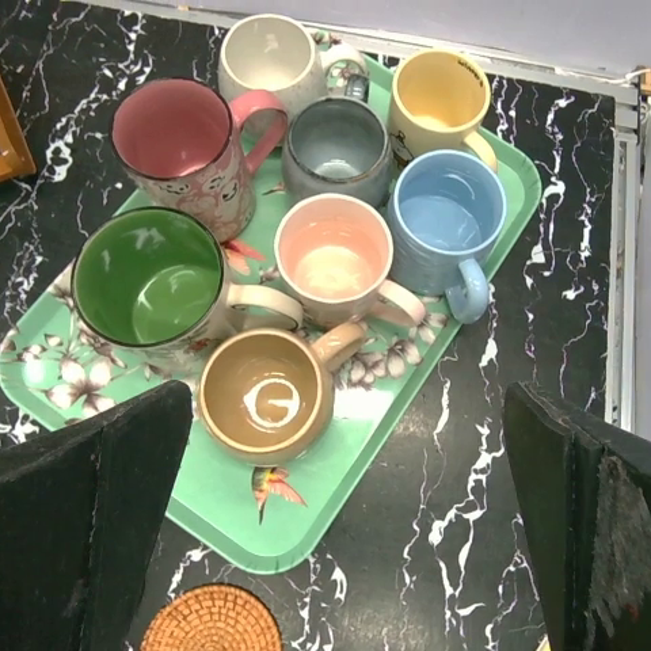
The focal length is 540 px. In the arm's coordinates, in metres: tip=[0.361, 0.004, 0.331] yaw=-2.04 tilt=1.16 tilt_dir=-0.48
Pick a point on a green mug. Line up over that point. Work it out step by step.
Green mug: pixel (155, 292)
Spot straight below the gripper: (341, 454)
Offset right in the picture ≈ -0.154 m
Offset up in the picture ≈ 0.126 m
Picture right, in the arm's axes = (cos(yaw), sin(yaw)) = (cos(-2.04), sin(-2.04)) = (-0.452, -0.892)
Picture up, in the arm's axes = (-sin(yaw), cos(yaw)) = (0.892, -0.452)
Move = offset right · picture right + offset up · picture up = -0.154 · (-0.452, -0.892) + 0.126 · (0.892, -0.452) = (0.182, 0.080) m
Goal = tip + move = (0.361, 0.004) + (0.182, 0.080) = (0.543, 0.084) m
Length of the move = √(0.182² + 0.080²) = 0.199 m
Lined up to begin with (within 0.02 m)? 0.199 ≥ 0.02, so no
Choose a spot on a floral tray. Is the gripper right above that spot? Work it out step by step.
Floral tray: pixel (263, 518)
Spot straight below the gripper: (341, 454)
Offset right in the picture ≈ -0.061 m
Offset up in the picture ≈ -0.051 m
Picture right, in the arm's axes = (cos(yaw), sin(yaw)) = (cos(-2.04), sin(-2.04)) = (-0.452, -0.892)
Picture up, in the arm's axes = (-sin(yaw), cos(yaw)) = (0.892, -0.452)
Move = offset right · picture right + offset up · picture up = -0.061 · (-0.452, -0.892) + (-0.051) · (0.892, -0.452) = (-0.018, 0.077) m
Goal = tip + move = (0.361, 0.004) + (-0.018, 0.077) = (0.343, 0.081) m
Length of the move = √((-0.018)² + 0.077²) = 0.079 m
Lined up (within 0.02 m)? 0.079 ≥ 0.02, so no
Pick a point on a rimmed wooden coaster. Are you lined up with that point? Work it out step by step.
Rimmed wooden coaster: pixel (213, 617)
Spot straight below the gripper: (341, 454)
Offset right in the picture ≈ -0.097 m
Offset up in the picture ≈ -0.124 m
Picture right, in the arm's axes = (cos(yaw), sin(yaw)) = (cos(-2.04), sin(-2.04)) = (-0.452, -0.892)
Picture up, in the arm's axes = (-sin(yaw), cos(yaw)) = (0.892, -0.452)
Move = offset right · picture right + offset up · picture up = -0.097 · (-0.452, -0.892) + (-0.124) · (0.892, -0.452) = (-0.067, 0.143) m
Goal = tip + move = (0.361, 0.004) + (-0.067, 0.143) = (0.294, 0.147) m
Length of the move = √((-0.067)² + 0.143²) = 0.158 m
Lined up (within 0.02 m)? 0.158 ≥ 0.02, so no
